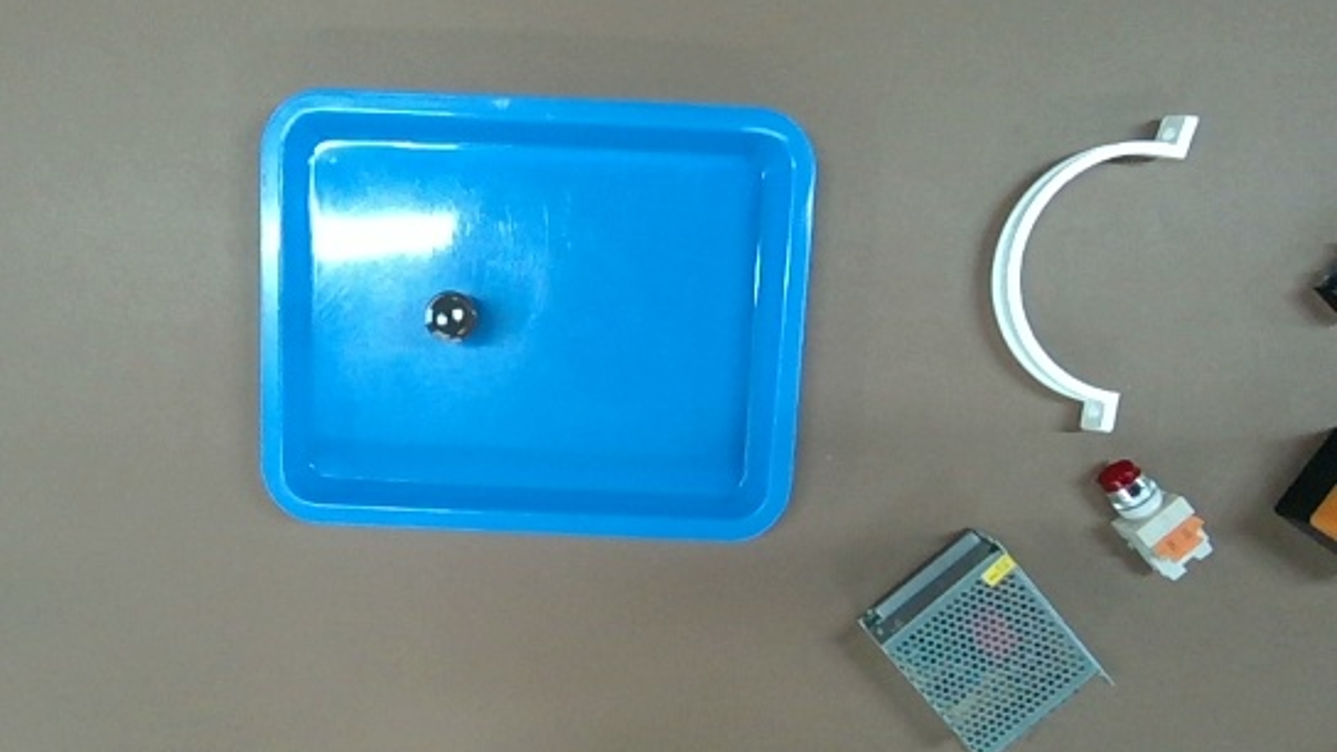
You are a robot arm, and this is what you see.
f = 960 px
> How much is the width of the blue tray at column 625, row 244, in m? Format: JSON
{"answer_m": 0.332}
